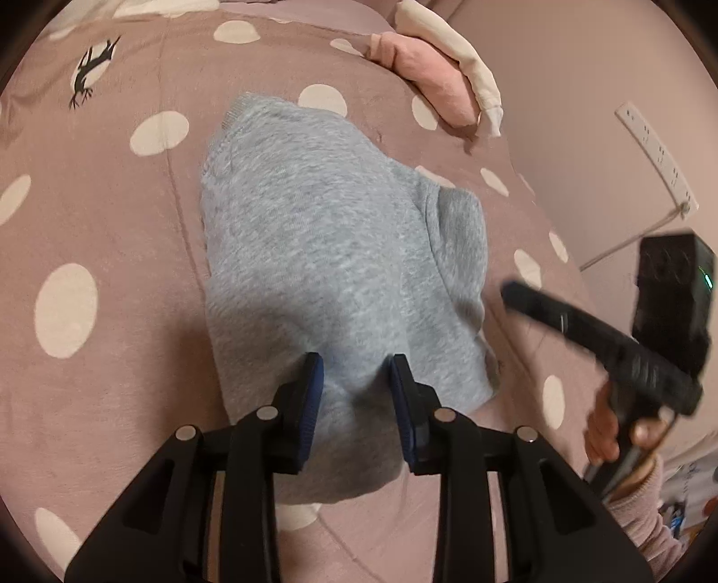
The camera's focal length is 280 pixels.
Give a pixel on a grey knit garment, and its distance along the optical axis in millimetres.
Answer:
(323, 251), 128 mm
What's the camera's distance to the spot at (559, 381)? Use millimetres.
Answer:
The z-distance from the camera to the spot at (559, 381) is 277 mm.
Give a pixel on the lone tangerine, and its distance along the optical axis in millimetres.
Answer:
There isn't a lone tangerine in this view.
